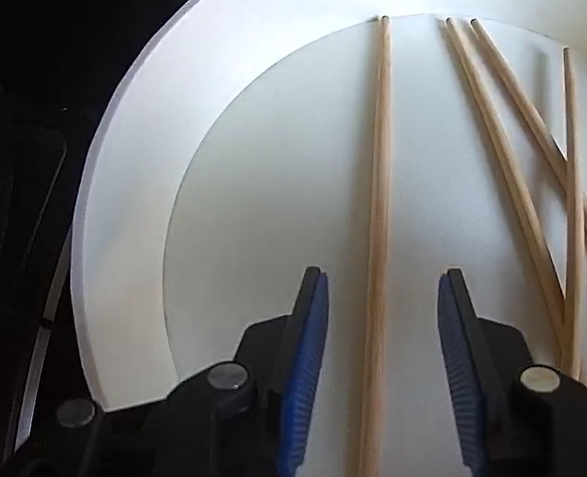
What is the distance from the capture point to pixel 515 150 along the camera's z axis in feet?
0.67

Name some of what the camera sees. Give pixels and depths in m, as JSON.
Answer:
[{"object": "white plate", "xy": [122, 182], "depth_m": 0.160}, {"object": "chopstick", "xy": [372, 305], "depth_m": 0.184}]

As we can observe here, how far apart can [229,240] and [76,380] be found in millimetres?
95

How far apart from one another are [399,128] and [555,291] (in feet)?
0.32

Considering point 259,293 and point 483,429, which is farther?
point 259,293

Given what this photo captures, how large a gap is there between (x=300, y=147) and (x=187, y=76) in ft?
0.19

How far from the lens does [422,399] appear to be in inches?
6.77

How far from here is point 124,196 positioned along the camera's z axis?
0.16m

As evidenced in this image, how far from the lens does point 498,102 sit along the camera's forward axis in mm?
214

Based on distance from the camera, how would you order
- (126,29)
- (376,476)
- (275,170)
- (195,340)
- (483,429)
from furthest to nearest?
(126,29) > (275,170) > (195,340) > (376,476) > (483,429)

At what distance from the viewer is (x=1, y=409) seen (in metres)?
0.19

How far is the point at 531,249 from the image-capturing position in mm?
188

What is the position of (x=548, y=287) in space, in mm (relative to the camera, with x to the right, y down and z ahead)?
(99, 22, 181)

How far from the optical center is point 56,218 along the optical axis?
22.6 cm

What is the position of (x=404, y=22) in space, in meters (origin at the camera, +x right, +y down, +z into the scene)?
(0.054, -0.108, 0.232)

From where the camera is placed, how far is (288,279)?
0.626ft

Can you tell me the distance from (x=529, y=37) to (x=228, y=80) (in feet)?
0.52

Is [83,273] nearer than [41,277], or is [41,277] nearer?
[83,273]
